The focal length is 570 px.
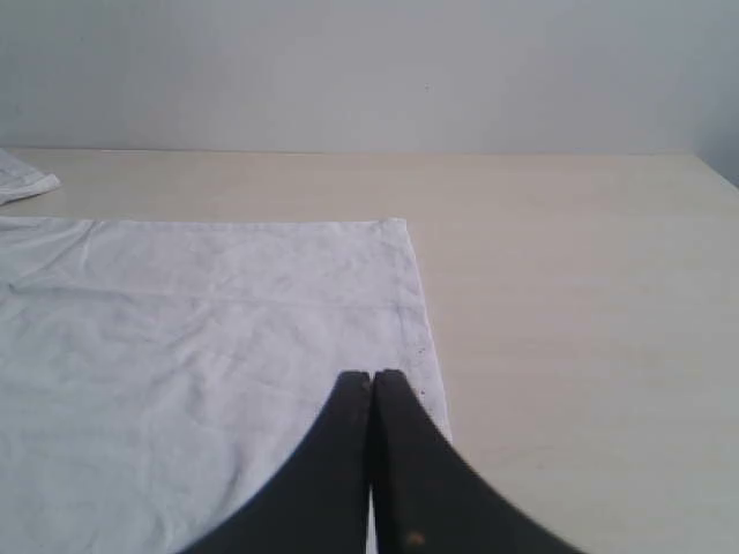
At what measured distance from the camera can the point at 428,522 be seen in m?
0.066

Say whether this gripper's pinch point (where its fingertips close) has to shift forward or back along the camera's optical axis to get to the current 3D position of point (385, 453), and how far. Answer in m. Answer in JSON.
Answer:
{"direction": "back", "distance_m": 0.032}

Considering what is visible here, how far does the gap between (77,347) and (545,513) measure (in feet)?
1.018

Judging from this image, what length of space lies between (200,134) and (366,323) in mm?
363

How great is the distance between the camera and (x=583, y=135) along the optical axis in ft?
2.195

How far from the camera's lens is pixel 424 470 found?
79mm

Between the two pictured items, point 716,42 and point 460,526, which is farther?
point 716,42

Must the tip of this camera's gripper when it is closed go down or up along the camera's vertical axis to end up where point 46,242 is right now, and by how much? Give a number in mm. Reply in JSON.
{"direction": "up", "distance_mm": 45}

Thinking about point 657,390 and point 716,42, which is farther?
point 716,42

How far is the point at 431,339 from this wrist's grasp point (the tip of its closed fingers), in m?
0.291

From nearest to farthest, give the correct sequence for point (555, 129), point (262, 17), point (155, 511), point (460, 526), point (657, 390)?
point (460, 526)
point (155, 511)
point (657, 390)
point (262, 17)
point (555, 129)

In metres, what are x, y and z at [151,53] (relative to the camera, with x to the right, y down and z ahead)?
(-0.227, -0.213, 0.604)

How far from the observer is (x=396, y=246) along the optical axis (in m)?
0.509

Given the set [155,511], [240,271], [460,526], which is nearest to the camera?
[460,526]

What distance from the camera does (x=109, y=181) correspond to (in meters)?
0.597

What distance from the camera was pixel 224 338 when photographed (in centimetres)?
40.1

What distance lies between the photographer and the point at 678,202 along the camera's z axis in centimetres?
59.1

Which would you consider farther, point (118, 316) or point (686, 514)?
point (118, 316)

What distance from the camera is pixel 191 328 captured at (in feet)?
1.340

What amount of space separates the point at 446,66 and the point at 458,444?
0.423 meters

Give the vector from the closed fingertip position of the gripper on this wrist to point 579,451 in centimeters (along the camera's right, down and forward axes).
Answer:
(12.0, 7.9, 21.0)

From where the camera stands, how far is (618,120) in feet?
2.158

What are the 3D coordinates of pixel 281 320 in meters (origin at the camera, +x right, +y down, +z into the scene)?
(-0.064, 0.048, 0.420)

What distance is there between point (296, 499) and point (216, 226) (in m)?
0.477

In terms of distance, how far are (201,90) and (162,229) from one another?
191 mm

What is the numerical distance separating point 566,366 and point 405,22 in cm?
38.2

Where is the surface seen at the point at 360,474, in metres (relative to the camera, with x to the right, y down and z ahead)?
(-0.001, 0.031, 0.079)
